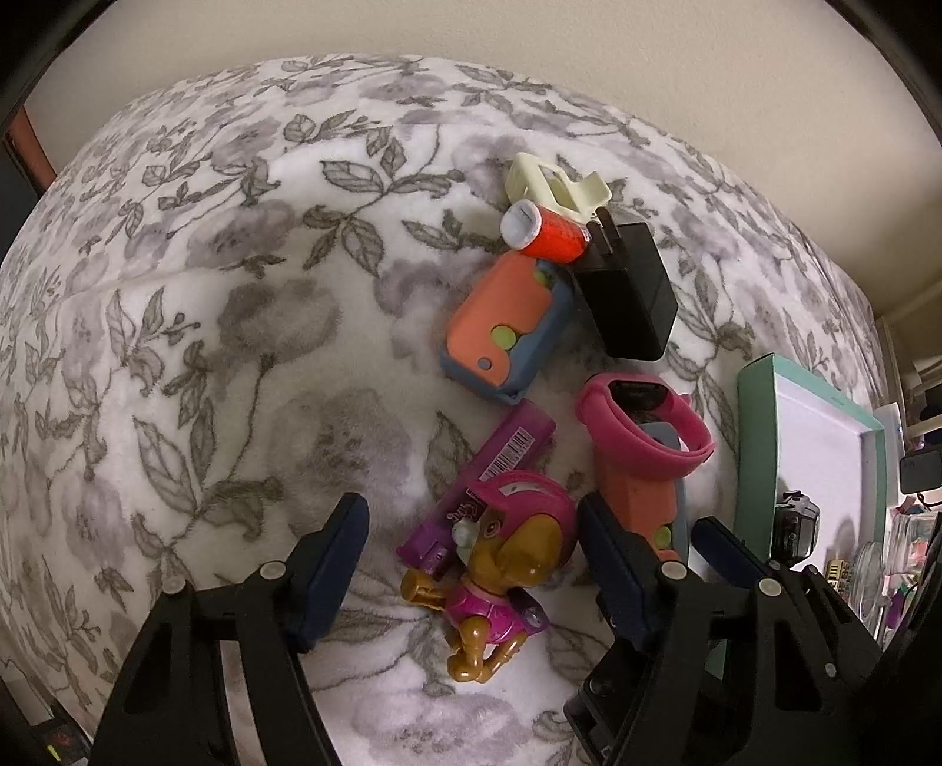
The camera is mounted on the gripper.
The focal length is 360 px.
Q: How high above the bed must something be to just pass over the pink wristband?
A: 3.2 centimeters
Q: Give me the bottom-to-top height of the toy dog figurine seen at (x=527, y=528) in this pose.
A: 4.4 centimeters
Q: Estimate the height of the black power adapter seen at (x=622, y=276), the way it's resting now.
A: 4.8 centimeters
